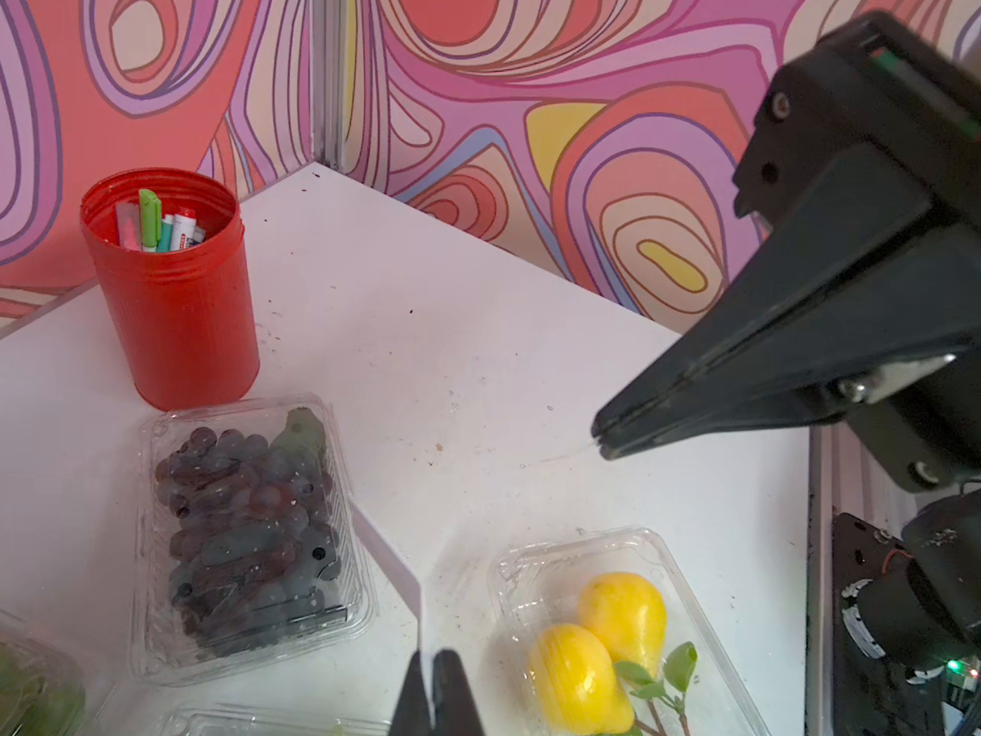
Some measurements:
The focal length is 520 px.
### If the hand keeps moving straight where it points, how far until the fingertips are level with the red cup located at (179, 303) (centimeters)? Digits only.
29.7

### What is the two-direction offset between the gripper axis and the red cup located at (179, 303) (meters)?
0.182 to the left and 0.029 down

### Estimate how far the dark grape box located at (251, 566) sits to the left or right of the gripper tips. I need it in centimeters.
10.5 to the left

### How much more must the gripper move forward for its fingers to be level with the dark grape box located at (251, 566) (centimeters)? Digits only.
16.3

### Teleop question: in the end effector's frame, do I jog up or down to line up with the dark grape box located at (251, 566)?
down

